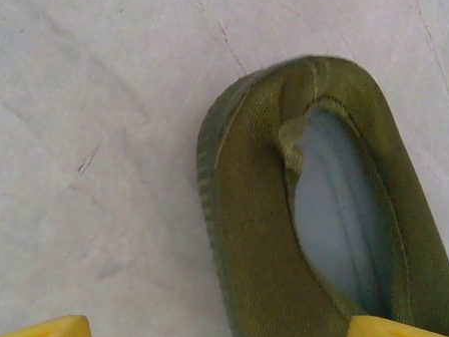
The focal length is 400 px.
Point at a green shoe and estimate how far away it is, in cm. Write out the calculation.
Location: (368, 255)
Edges: (219, 269), (431, 216)
Size in pixels = sqrt((431 - 219)^2 + (269 - 216)^2) = 219 px
Physical size: about 7.8 cm
Distance = focal length * physical size / size in pixels = 400 * 7.8 / 219 = 14.2 cm
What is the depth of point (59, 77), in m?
0.147
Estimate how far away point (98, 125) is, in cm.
15.0
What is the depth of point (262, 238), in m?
0.125
